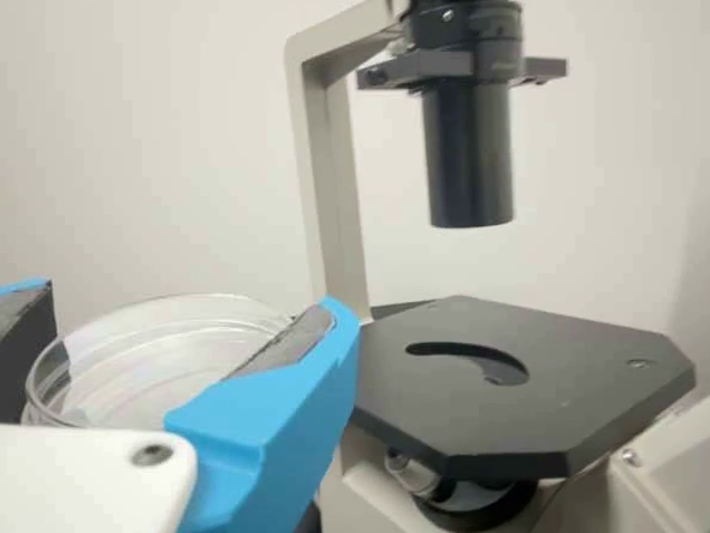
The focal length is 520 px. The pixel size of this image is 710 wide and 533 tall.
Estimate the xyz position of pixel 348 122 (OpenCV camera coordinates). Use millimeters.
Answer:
(-5, -107, 387)

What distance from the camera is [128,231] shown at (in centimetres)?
104.6

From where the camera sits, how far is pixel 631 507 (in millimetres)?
197

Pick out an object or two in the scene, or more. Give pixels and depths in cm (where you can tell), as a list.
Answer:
- black stage (537,385): 26.2 cm
- dish (151,347)

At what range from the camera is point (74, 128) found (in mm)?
987

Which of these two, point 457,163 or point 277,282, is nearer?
point 457,163

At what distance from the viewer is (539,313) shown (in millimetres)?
368

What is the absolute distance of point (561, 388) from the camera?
0.258 metres

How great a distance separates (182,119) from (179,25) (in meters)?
0.158

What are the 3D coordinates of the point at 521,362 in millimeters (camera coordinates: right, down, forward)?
(92, 53, 292)

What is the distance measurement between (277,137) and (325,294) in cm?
63.0

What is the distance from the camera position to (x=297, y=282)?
3.471 ft

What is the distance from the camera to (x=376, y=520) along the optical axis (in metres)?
0.328

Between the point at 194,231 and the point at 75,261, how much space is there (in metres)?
0.260

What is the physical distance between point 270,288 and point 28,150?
530 mm

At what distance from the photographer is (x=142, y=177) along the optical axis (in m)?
1.010

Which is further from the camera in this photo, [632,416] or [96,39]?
[96,39]

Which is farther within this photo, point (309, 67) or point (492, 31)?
point (309, 67)
